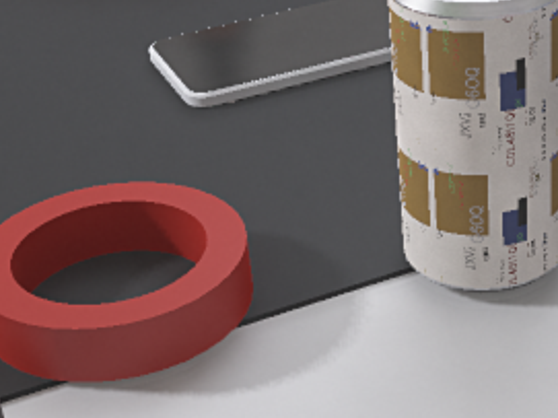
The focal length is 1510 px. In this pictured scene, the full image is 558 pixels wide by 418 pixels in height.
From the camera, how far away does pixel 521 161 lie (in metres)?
0.56

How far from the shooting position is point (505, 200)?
0.56m

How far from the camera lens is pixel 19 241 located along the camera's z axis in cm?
61.0

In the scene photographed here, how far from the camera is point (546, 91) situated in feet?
1.80

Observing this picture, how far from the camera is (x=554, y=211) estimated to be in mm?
579

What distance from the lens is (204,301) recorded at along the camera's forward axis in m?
0.56

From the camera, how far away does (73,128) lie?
746 millimetres
